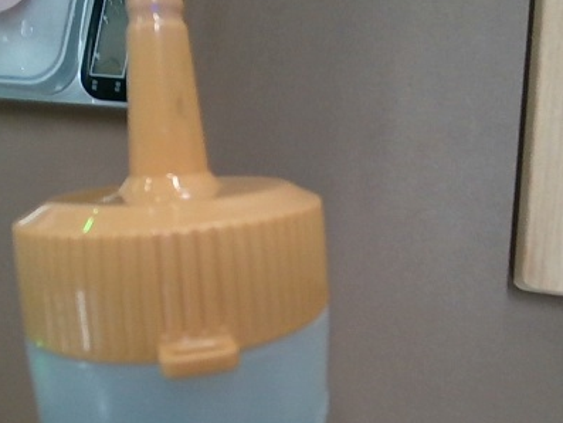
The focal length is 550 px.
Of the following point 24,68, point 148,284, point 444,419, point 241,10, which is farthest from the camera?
point 241,10

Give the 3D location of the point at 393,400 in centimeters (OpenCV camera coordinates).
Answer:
(5.8, 9.9, 28.5)

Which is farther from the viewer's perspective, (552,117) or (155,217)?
(552,117)

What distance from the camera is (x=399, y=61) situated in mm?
316

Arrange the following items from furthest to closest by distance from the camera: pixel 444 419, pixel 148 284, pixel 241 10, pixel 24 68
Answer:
pixel 241 10 → pixel 24 68 → pixel 444 419 → pixel 148 284

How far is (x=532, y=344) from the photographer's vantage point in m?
0.281

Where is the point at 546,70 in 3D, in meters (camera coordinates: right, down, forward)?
(0.136, -0.073, 0.288)

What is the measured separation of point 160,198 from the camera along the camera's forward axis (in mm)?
81

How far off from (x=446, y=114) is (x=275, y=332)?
259mm

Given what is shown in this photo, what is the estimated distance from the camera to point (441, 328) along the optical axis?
28.8 centimetres

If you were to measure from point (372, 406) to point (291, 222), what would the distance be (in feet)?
0.351

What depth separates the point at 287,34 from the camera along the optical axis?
32.8 cm

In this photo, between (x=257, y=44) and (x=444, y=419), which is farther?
(x=257, y=44)

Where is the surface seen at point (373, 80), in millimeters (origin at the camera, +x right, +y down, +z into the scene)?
(52, -74, 316)

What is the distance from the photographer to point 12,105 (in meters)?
0.344

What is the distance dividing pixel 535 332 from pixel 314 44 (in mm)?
199

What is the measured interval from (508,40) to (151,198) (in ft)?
0.939

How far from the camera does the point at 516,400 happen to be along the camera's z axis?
278 mm

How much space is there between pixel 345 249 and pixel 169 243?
0.239 metres

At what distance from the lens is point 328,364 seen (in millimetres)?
289

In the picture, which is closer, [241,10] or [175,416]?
[175,416]

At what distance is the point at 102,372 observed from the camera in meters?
0.069

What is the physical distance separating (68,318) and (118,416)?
14 millimetres
